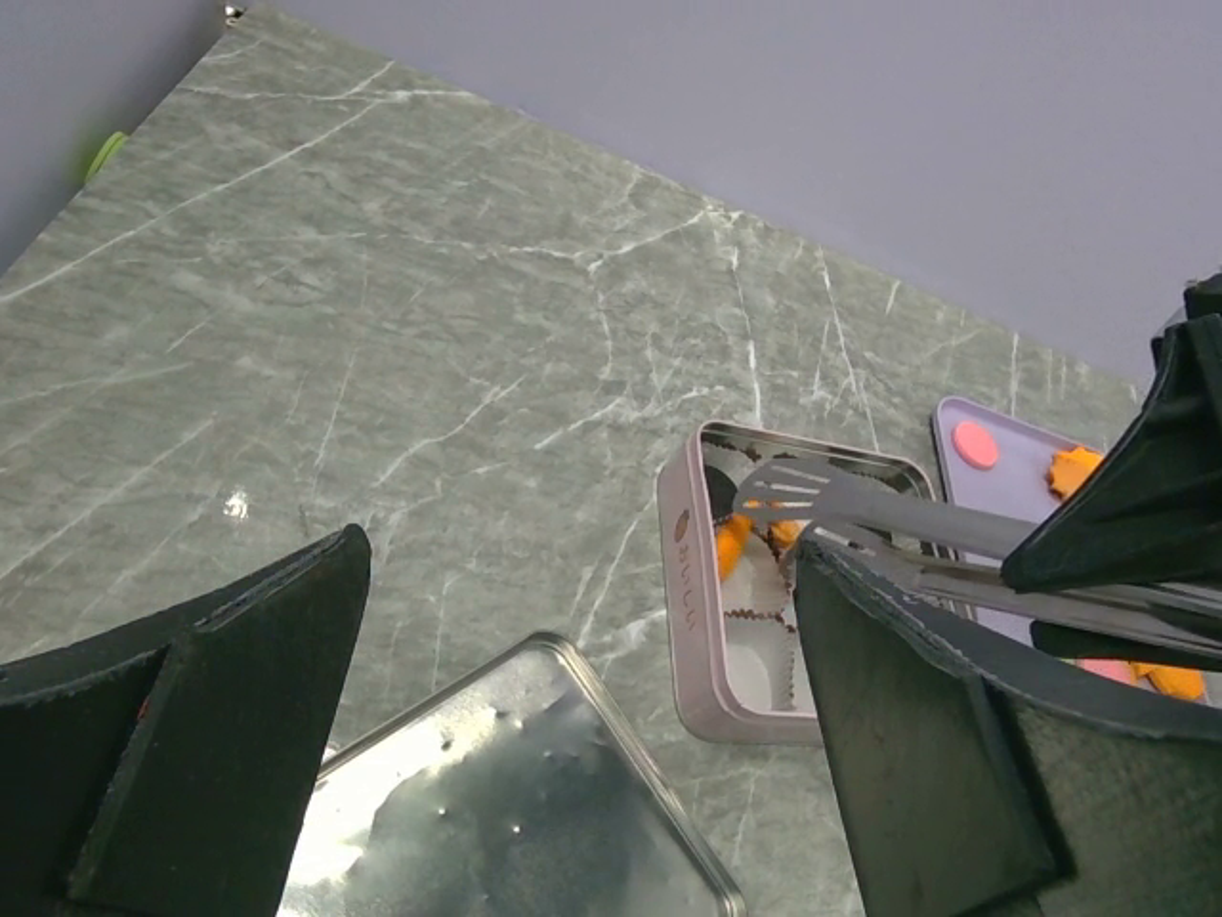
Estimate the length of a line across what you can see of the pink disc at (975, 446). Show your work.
Physical span ≈ 4.4 cm
Endpoints: (956, 426), (993, 464)
Span in the image = √((993 − 956)² + (464 − 426)²) = 53 px
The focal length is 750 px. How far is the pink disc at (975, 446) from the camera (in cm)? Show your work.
Depth = focal length × physical span / span in the image = 750 × 4.4 / 53 = 62.3 cm
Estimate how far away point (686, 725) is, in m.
0.41
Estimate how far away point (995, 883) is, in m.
0.07
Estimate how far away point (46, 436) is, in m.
0.37
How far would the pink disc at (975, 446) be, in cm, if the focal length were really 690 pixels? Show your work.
Depth = focal length × physical span / span in the image = 690 × 4.4 / 53 = 57.3 cm
